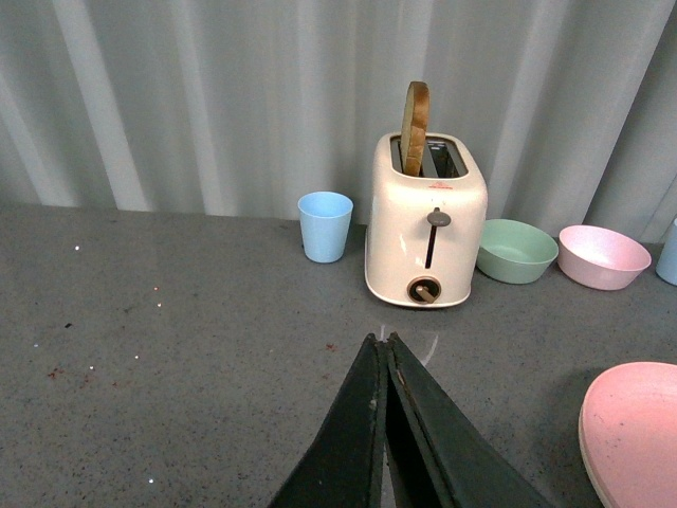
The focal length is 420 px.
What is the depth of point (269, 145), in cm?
67.2
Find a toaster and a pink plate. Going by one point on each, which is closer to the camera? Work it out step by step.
Toaster: at (426, 219), depth ≈ 45.3 cm
Pink plate: at (628, 412), depth ≈ 40.0 cm
Compare the depths: 40.0 < 45.3
Closer to the camera: pink plate
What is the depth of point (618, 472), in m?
0.352
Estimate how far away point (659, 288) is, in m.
0.596
